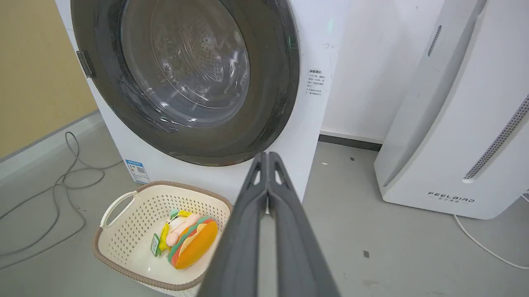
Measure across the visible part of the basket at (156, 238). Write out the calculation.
True span ≈ 25.0 cm
Endpoints: (138, 281), (180, 183)
Span in the image = √((180 − 138)² + (281 − 183)²) = 107 px
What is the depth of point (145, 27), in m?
0.424
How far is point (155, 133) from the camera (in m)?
0.523
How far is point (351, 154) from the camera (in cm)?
96.5
